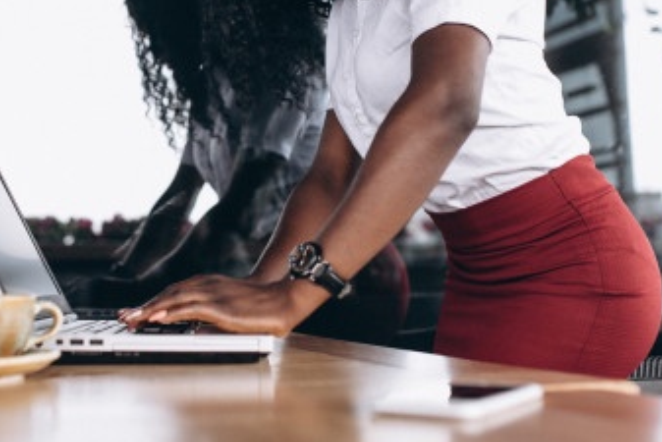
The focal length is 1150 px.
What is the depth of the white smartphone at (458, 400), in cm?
74.8
